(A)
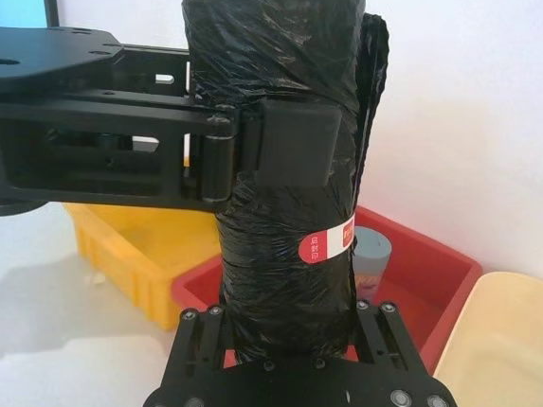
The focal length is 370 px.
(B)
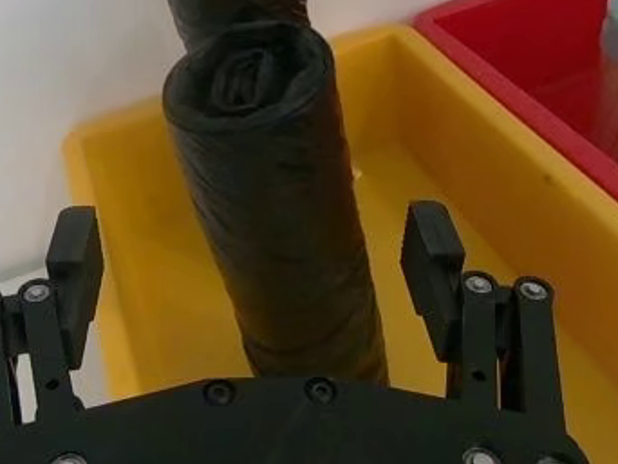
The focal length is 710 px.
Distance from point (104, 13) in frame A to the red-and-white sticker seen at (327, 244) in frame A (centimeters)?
68.7 centimeters

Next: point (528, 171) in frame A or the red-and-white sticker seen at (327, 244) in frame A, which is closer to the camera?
the red-and-white sticker seen at (327, 244) in frame A

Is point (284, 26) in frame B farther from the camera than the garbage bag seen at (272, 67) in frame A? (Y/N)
Y

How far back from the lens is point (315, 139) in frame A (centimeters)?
9.6 centimeters

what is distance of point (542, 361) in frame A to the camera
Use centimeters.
33.8 centimeters

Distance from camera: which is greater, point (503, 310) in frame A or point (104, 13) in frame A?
point (104, 13) in frame A

